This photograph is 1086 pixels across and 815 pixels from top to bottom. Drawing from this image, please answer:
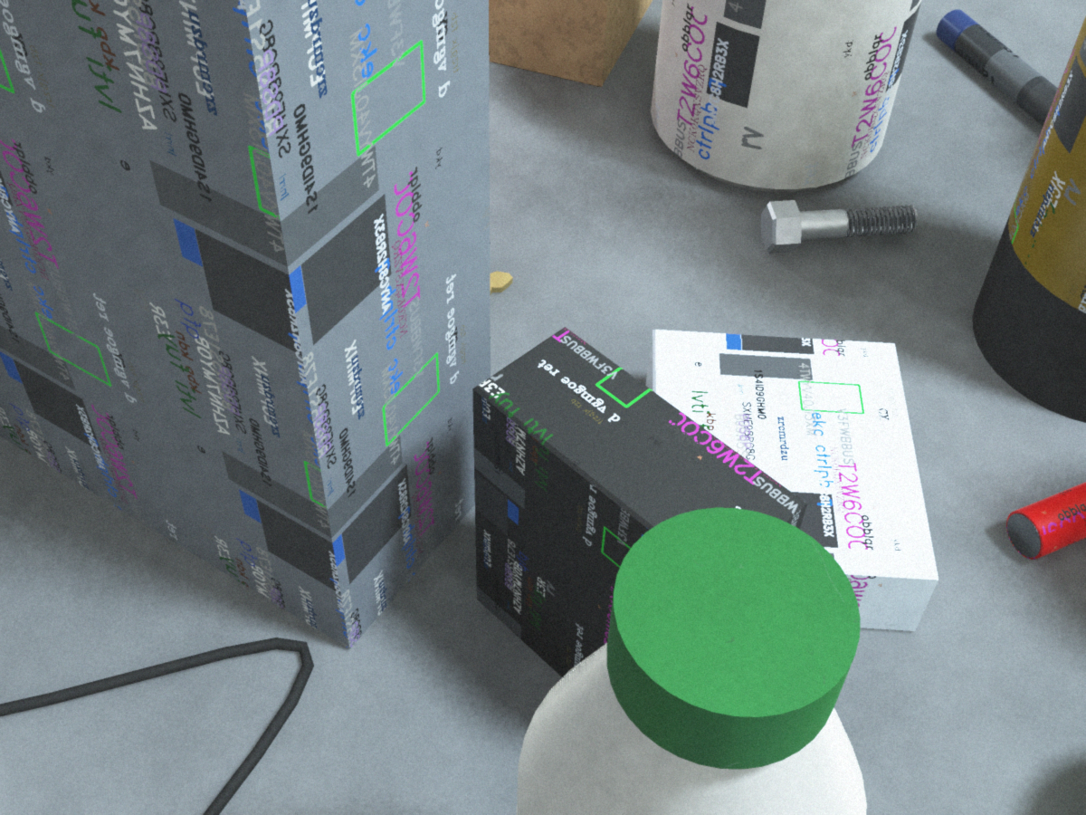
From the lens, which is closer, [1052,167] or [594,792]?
[594,792]

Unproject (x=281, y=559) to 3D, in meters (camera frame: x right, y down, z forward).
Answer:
(-0.065, 0.038, 0.315)

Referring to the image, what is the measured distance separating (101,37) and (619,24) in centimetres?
31.7

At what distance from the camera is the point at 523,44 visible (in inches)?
19.73

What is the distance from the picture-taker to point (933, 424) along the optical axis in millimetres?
387

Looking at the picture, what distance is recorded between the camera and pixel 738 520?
0.533 ft

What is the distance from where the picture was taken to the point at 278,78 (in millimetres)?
205

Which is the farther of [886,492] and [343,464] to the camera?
[886,492]

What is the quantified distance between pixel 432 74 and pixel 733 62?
0.203 m

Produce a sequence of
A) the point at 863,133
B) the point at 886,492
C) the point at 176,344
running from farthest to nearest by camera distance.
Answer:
the point at 863,133
the point at 886,492
the point at 176,344

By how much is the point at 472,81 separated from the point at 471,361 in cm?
8.0

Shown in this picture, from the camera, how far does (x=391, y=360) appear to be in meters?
0.280

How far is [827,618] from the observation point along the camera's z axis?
153mm

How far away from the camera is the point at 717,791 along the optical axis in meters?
0.159

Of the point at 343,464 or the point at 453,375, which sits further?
the point at 453,375

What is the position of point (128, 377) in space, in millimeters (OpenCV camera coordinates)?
(-98, -7, 298)

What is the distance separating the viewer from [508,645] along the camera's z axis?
331mm

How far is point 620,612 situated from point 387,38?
0.404ft

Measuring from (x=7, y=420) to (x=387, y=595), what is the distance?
12.4 cm

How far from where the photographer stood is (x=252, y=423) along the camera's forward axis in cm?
27.8

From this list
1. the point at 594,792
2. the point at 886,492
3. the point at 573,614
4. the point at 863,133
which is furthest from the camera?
the point at 863,133

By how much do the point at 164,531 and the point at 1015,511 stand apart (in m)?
0.236

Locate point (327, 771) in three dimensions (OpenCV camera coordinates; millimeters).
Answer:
(-52, 88, 306)
